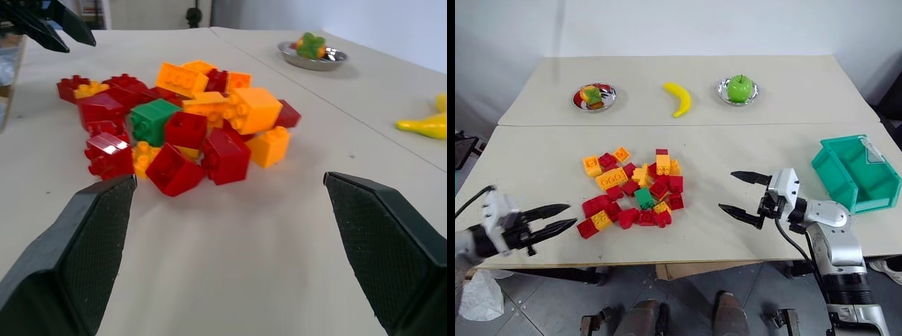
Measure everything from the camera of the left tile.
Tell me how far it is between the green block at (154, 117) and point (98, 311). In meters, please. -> ~0.201 m
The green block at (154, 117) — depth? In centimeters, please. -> ~25.1 cm
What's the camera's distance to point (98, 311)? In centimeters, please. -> ~6.9 cm
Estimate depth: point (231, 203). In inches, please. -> ~8.8 in
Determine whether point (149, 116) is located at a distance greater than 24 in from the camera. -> No
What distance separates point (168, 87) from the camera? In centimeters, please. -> ~33.8 cm
